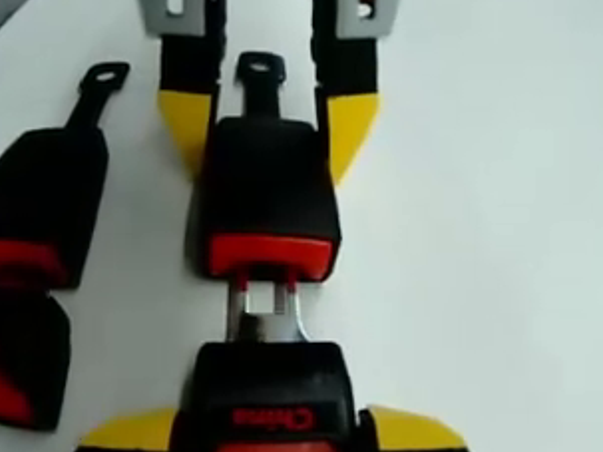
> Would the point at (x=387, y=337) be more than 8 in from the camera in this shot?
No
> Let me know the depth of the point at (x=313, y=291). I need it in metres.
Its depth is about 0.163 m.
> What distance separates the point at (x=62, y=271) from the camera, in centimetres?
Roughly 13.3 cm from the viewpoint.
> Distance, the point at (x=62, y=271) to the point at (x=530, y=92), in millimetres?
approx 331 mm
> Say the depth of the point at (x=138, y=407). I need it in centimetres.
The camera is 12.7 cm from the point at (x=138, y=407).
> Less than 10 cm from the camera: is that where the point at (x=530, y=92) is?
No
